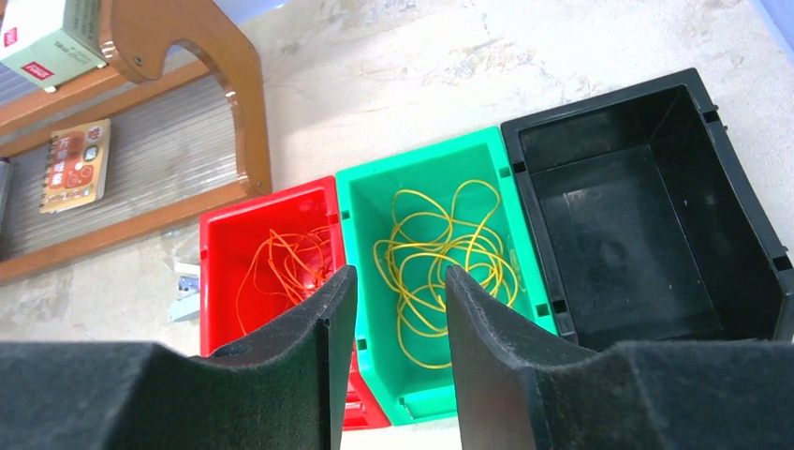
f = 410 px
[INFO] the black bin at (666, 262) distance from viewpoint: 28.9 cm
[INFO] the black bin side relative to gripper (left/right): right
